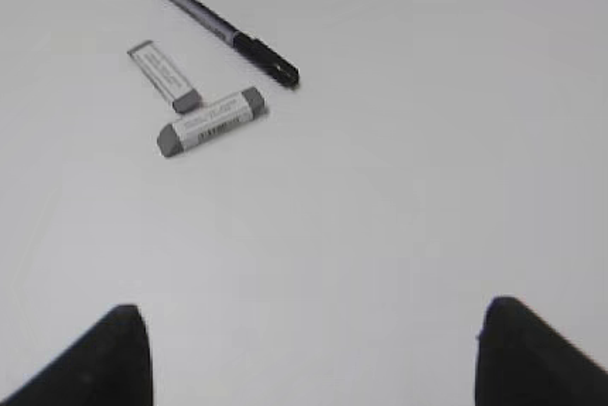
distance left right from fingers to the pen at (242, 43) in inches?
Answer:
It comes to 1.6 inches to the left.
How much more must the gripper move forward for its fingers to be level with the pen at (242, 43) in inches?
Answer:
Approximately 12.9 inches.
